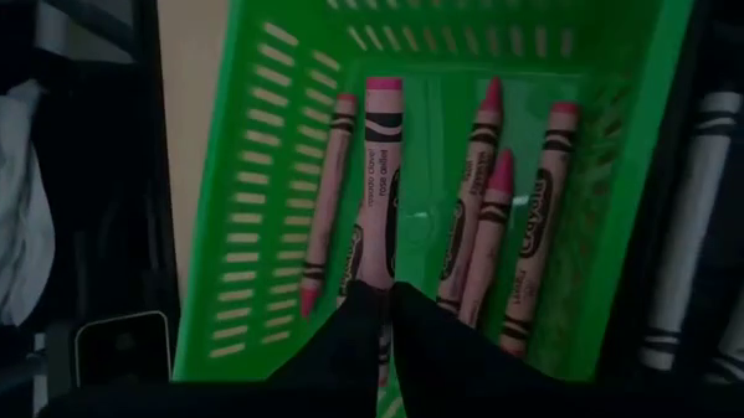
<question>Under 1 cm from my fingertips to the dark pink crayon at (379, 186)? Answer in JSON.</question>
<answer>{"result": false}</answer>
